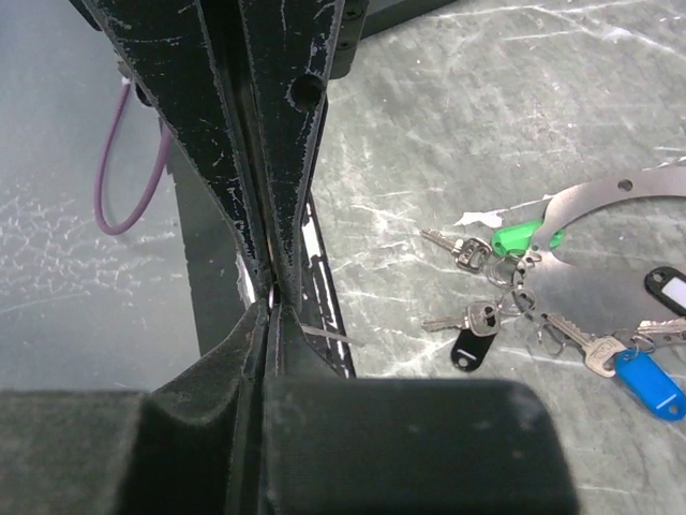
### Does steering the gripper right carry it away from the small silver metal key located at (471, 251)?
no

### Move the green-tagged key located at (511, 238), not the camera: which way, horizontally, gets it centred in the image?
left

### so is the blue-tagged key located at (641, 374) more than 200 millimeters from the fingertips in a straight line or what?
yes

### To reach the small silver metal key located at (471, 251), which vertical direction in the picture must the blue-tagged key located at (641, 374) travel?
up

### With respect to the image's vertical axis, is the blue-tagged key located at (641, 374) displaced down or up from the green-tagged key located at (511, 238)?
down

